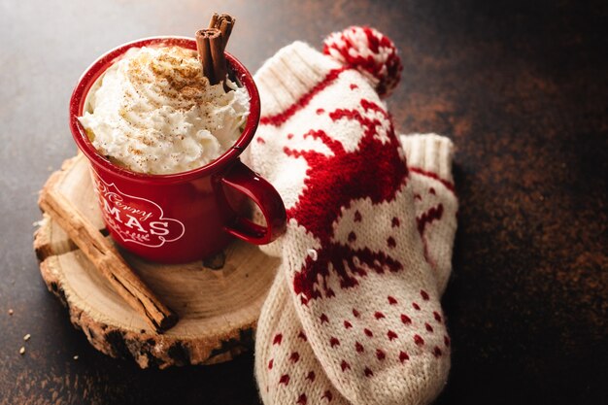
Could you estimate how far the wooden slice coaster is from the camera?
A. 0.504 m
B. 2.205 m
C. 1.055 m
D. 4.610 m
Answer: A.
Please check if the red mug's width goes beyond 0.21 m.
A. Yes
B. No
Answer: B.
Width across the hot chocolate drink, please.
A. 0.075 m
B. 0.154 m
Answer: A.
Range to the hot chocolate drink?
A. 0.444 m
B. 0.913 m
C. 0.216 m
D. 0.105 m
Answer: A.
If you measured the cinnamon stick on wood at pixel x=106, y=259 with a tape, what would you get along its longest side?
A. 0.195 m
B. 0.096 m
C. 0.399 m
D. 0.047 m
Answer: B.
open gripper how much for the cinnamon stick on wood at pixel x=106, y=259? (in meters)
Answer: 0.013 m
